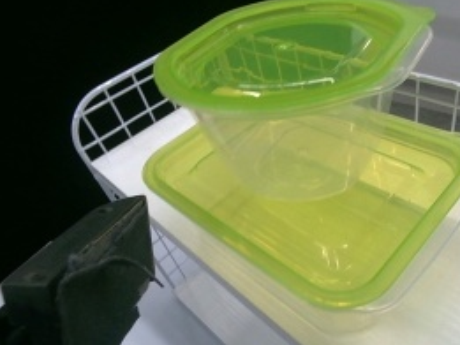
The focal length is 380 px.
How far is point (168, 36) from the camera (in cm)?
121.0
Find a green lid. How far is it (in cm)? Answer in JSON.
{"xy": [311, 51], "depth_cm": 18.7}
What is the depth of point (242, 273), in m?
0.207
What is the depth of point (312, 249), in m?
0.156
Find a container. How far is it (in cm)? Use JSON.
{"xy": [282, 73], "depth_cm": 19.6}
